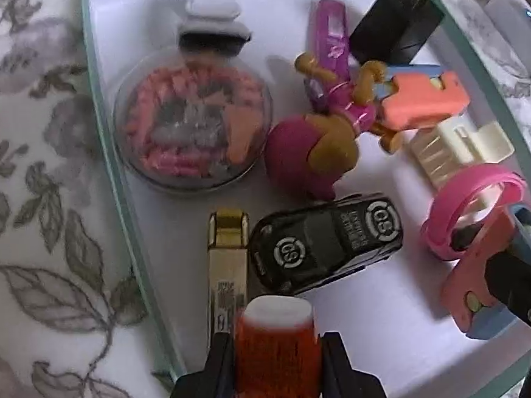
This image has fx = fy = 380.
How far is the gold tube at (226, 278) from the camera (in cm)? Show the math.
True size ≈ 1.5 cm
Opposite edges: (208, 278), (247, 278)
Size in pixels = 247 - 208 = 39 px
Depth = focal length * true size / size in pixels = 380 * 1.5 / 39 = 14.6 cm
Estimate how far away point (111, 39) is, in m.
0.176
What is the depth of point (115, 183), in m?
0.138
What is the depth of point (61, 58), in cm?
17.0
